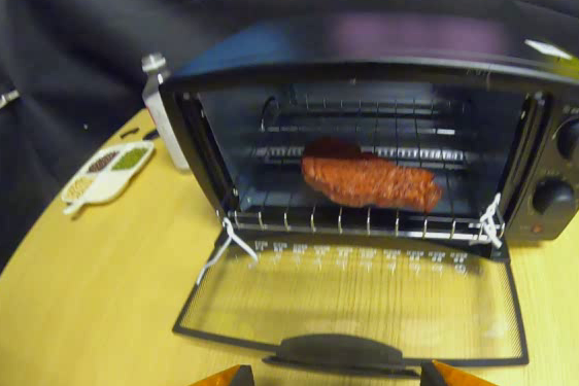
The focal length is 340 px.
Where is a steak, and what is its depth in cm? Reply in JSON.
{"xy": [370, 180], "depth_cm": 23.6}
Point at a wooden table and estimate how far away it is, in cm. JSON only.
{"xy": [74, 306], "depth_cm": 31.1}
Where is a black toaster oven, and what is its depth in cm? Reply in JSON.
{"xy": [570, 162], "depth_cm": 19.1}
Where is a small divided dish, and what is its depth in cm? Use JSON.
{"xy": [107, 174], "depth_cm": 45.4}
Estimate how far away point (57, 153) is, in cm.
71.0
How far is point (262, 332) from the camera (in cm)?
26.6
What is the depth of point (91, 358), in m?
0.265
